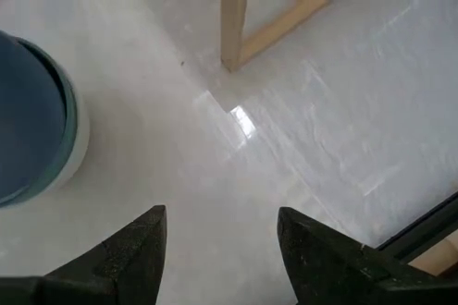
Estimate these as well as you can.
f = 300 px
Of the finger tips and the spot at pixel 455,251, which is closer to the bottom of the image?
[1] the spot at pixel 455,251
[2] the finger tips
[1] the spot at pixel 455,251
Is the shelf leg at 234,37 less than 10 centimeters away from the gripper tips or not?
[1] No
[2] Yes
[1] No
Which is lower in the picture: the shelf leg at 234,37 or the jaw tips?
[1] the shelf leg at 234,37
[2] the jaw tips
[2] the jaw tips
